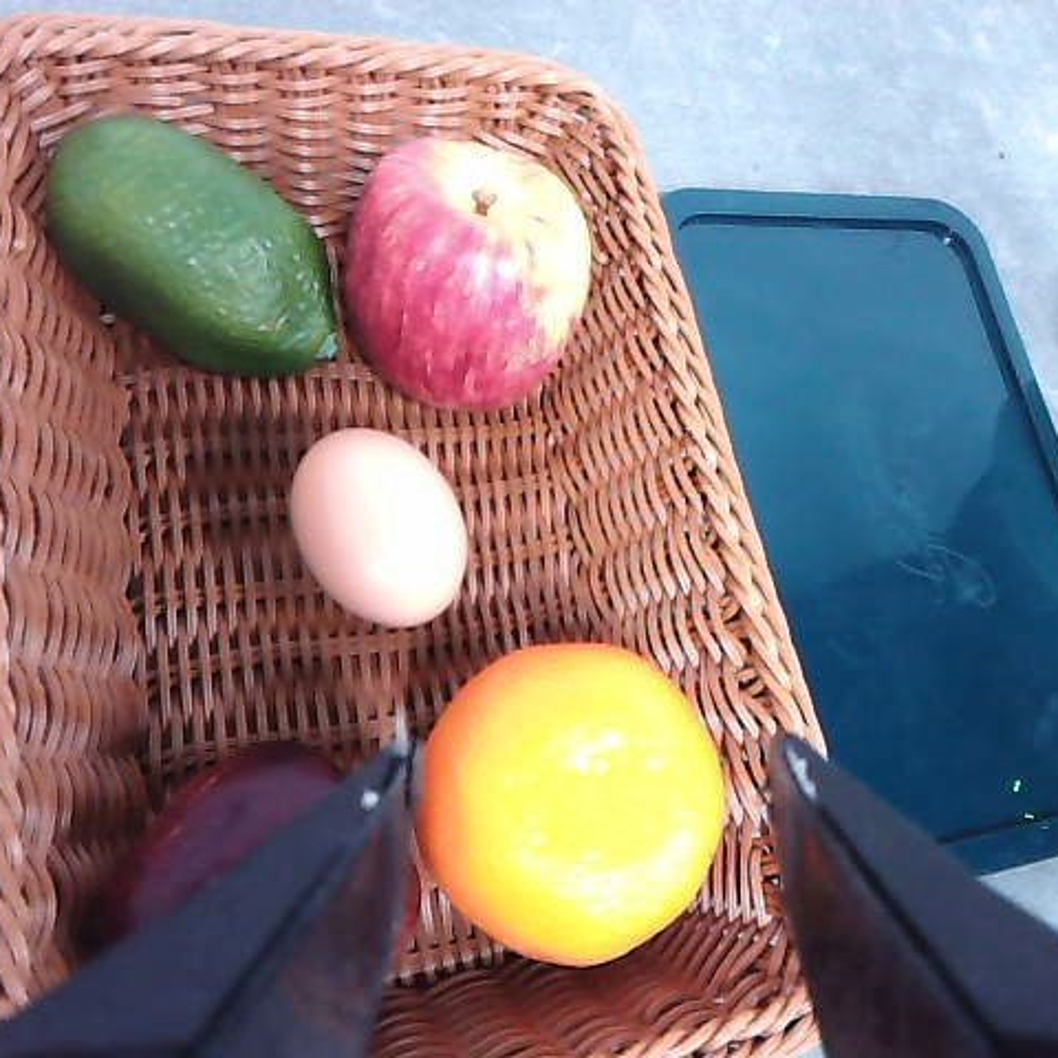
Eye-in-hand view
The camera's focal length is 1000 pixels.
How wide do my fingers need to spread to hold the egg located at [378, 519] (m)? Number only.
0.056
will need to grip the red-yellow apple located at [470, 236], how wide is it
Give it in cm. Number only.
6.7
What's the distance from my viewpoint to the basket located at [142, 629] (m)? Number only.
0.273
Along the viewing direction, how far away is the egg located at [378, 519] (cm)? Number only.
26.2
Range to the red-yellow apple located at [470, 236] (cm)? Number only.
26.6
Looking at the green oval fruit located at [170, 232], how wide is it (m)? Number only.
0.053
